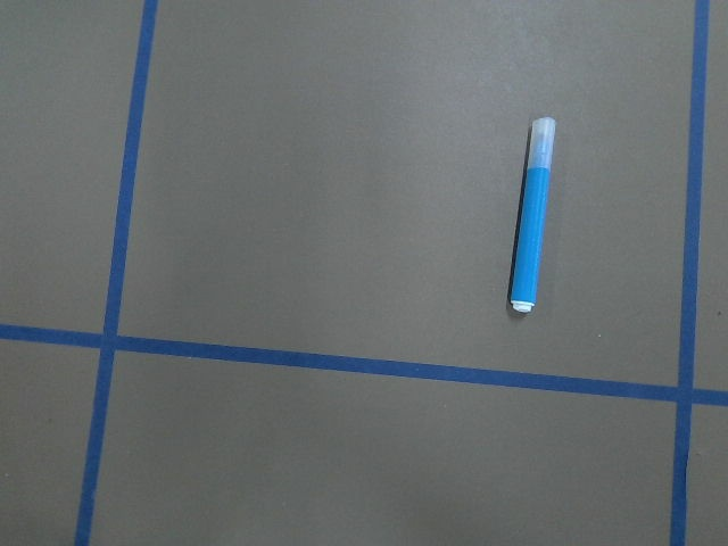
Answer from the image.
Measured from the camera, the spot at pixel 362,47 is 38 centimeters away.
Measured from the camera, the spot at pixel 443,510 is 35 centimeters away.
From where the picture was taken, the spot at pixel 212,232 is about 37 centimeters away.
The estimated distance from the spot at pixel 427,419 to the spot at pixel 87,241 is 27 centimeters.
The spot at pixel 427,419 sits 35 centimeters from the camera.
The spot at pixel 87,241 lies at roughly 37 centimeters from the camera.
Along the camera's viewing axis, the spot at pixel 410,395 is 36 centimeters out.
